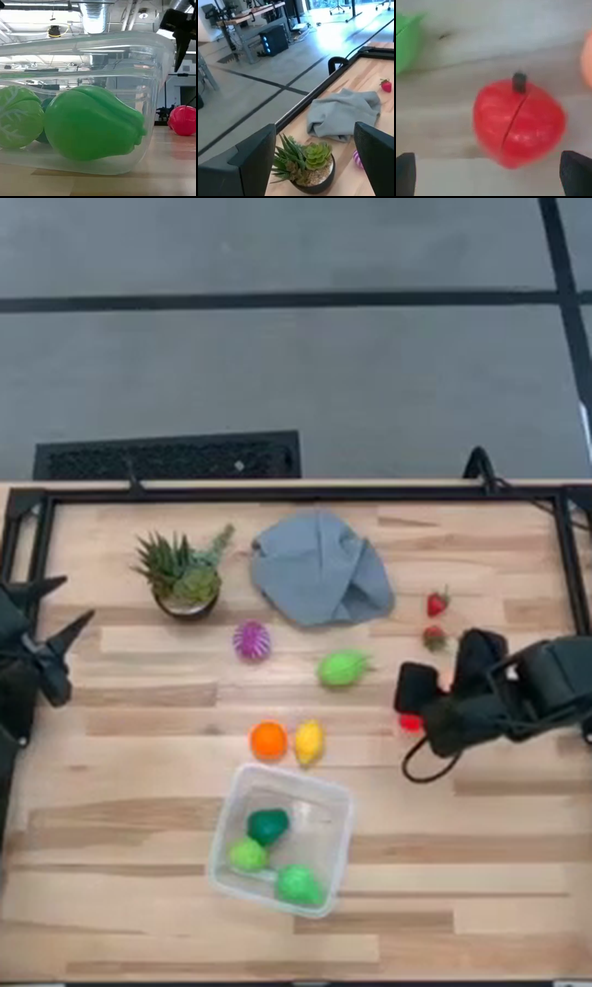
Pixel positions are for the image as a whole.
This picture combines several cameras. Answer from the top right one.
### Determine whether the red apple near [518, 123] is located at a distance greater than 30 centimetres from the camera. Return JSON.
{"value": false}

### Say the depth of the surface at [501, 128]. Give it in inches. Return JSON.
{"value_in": 6.9}

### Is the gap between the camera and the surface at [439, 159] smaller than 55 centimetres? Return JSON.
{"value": true}

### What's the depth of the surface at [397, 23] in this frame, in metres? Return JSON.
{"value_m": 0.210}

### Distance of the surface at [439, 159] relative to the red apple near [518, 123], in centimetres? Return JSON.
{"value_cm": 10.1}

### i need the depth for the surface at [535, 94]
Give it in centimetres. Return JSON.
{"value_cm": 17.6}

